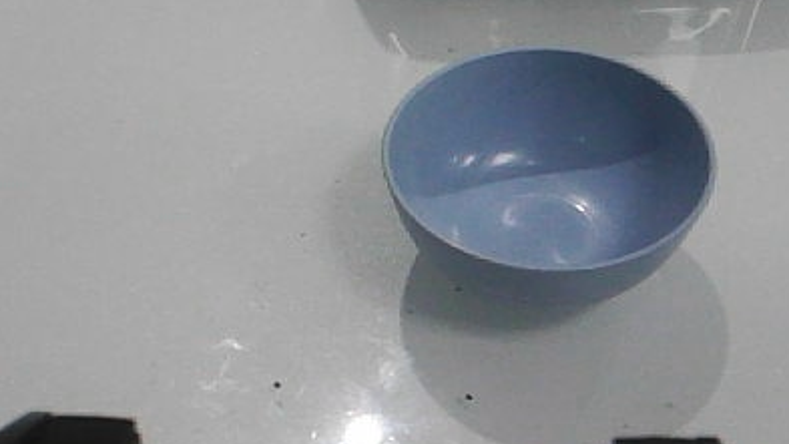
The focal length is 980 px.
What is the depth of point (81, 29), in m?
0.57
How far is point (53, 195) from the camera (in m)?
0.48
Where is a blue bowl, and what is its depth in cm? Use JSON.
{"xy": [551, 171], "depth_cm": 46.4}
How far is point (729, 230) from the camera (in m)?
0.45
